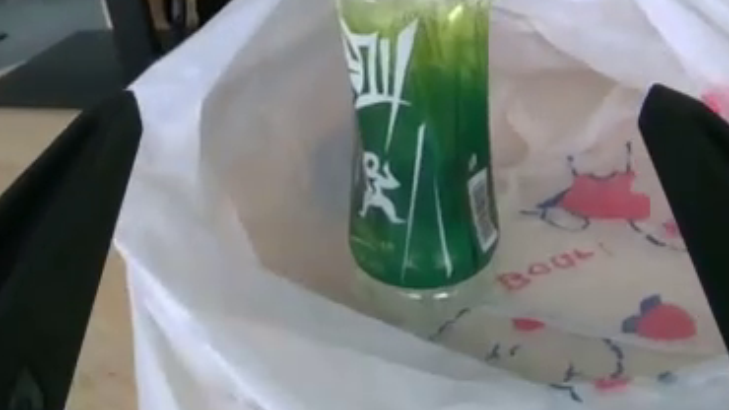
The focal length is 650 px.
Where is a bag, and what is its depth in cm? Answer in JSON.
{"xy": [217, 205], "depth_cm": 25.7}
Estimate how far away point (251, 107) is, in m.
0.305
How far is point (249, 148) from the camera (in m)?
0.307
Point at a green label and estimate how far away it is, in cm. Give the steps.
Pixel: (422, 198)
Endpoints: (361, 145), (489, 139)
Apparent size = √((489 − 361)² + (145 − 139)²) = 128 px
Actual size ≈ 5.5 cm
Depth = focal length × actual size / apparent size = 650 × 5.5 / 128 = 27.9 cm
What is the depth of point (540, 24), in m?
0.359
